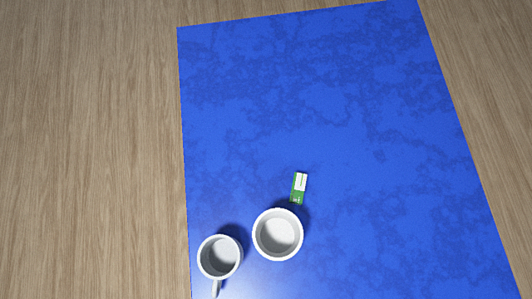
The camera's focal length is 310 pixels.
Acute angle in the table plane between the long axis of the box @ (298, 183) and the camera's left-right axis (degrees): 78
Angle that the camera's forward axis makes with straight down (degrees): 17
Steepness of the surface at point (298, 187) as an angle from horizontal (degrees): 0
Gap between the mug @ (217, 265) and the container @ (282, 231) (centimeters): 2.8
